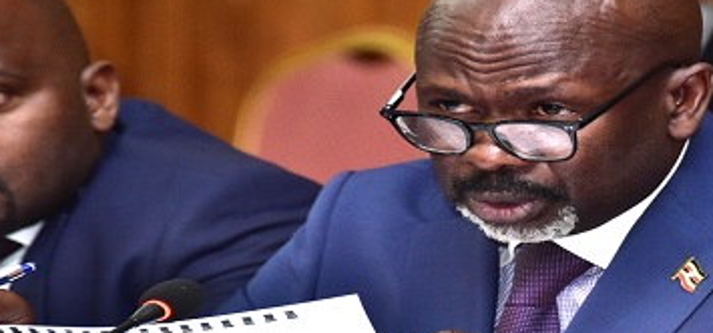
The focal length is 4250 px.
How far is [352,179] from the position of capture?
18.6 feet

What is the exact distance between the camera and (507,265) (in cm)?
520

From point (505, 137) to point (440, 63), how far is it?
16cm

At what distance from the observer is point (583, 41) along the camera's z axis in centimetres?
481

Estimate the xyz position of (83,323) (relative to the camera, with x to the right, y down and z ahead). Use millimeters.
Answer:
(-386, 223, 6015)

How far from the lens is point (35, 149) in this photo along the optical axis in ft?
20.0

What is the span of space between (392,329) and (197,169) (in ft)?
3.72

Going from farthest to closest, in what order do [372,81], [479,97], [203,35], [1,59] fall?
[203,35] → [372,81] → [1,59] → [479,97]

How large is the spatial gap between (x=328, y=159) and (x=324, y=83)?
0.30 meters

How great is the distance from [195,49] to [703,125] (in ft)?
24.9

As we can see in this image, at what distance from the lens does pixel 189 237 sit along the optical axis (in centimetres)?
607

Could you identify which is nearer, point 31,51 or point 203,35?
point 31,51

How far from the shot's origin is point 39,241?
6198mm

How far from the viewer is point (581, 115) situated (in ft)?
15.9

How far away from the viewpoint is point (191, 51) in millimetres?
12740

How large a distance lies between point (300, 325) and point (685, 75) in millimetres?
695

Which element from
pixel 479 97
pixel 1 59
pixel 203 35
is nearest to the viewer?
pixel 479 97

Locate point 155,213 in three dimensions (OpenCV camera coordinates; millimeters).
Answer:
(-290, 68, 6152)

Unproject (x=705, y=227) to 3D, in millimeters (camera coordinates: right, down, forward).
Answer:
(404, 71, 4906)

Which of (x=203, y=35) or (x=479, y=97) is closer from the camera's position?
(x=479, y=97)

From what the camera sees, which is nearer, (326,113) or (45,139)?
(45,139)

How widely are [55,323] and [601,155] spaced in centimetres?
139

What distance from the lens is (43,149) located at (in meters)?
6.13
